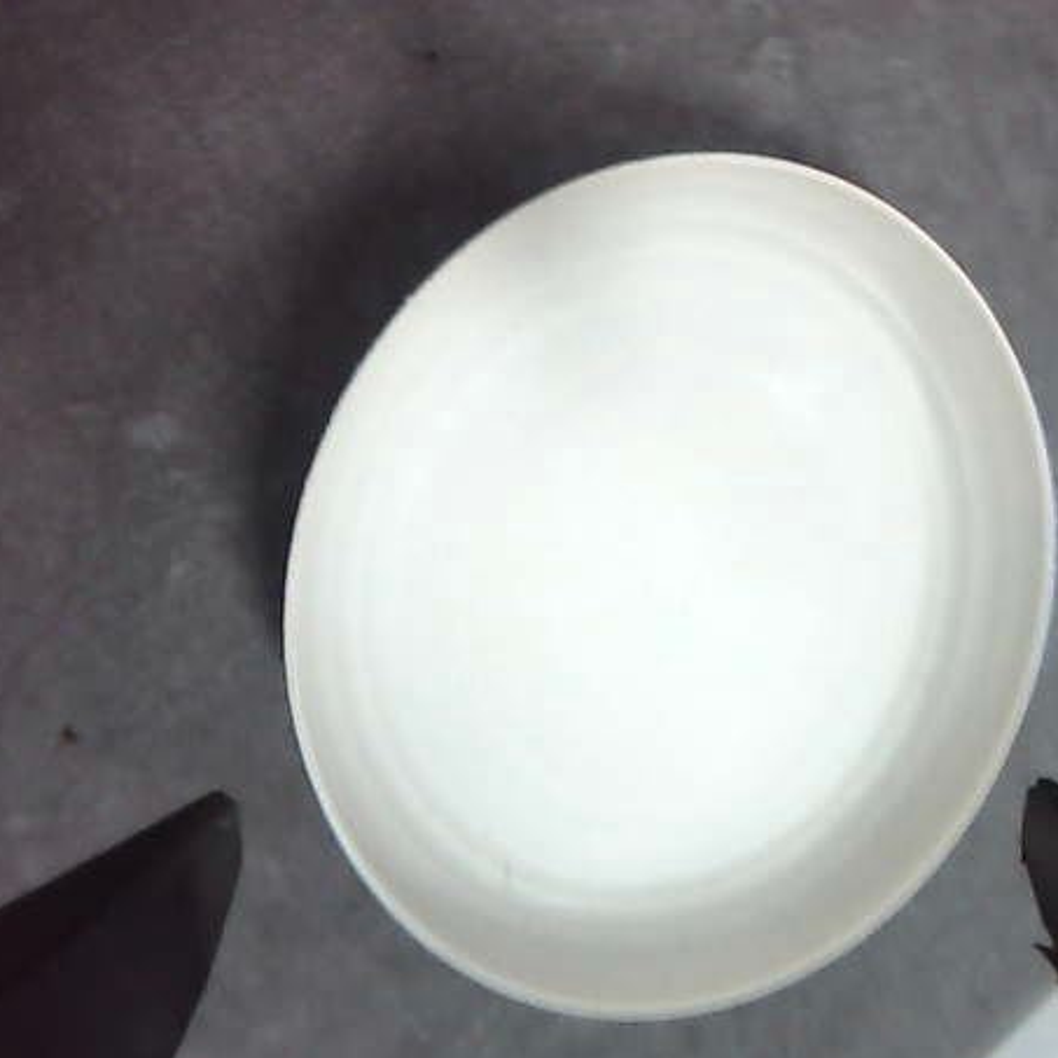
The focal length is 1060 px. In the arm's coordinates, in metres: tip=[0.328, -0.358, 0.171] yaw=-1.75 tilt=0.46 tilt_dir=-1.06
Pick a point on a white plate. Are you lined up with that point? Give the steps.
White plate: pixel (666, 587)
Spot straight below the gripper: (437, 650)
Gap right in the image ≈ 0.060 m
Gap up in the image ≈ 0.013 m
Image right, in the arm's axes = (cos(yaw), sin(yaw)) = (cos(-1.75), sin(-1.75)) = (-0.178, -0.984)
Image up, in the arm's axes = (-sin(yaw), cos(yaw)) = (0.984, -0.178)
Move = gap right × image right + gap up × image up = 0.060 × (-0.178, -0.984) + 0.013 × (0.984, -0.178) = (0.002, -0.061) m
Target = tip + move = (0.328, -0.358) + (0.002, -0.061) = (0.330, -0.419) m
Length of the move = √(0.002² + (-0.061)²) = 0.061 m
Lined up (within 0.02 m)? 0.061 ≥ 0.02, so no
